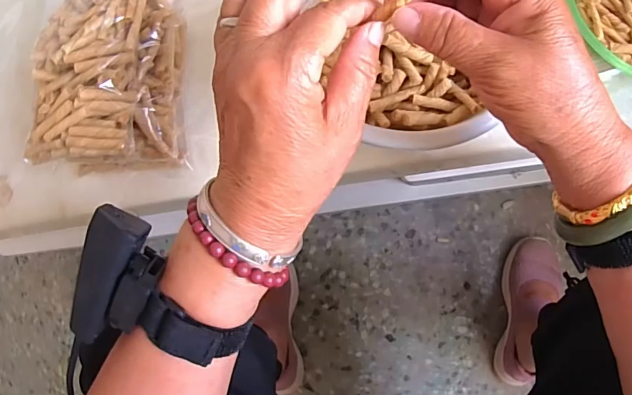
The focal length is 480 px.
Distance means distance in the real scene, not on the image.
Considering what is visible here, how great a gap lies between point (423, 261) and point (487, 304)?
13.2 centimetres

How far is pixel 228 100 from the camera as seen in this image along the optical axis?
20.2cm

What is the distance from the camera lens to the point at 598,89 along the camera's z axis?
0.183 m

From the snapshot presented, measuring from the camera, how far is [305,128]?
7.71 inches

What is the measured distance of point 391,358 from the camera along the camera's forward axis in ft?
2.521

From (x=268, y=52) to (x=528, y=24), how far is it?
0.365ft

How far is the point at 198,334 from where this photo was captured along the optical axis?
0.753ft

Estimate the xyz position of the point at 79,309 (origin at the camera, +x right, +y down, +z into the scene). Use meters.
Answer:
(-0.132, 0.059, 0.234)

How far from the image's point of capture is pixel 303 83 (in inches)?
7.45

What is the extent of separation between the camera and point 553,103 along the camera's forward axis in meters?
0.182

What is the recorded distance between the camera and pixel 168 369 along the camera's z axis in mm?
235

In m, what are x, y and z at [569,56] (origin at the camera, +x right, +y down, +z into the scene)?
(0.106, -0.061, 0.177)

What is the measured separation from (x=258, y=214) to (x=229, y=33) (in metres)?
0.083

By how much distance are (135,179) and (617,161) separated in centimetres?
36.5

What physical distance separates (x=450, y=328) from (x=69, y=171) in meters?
0.627

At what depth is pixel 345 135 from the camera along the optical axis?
0.213 metres

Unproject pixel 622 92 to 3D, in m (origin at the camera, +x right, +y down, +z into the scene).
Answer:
(0.270, -0.096, 0.356)
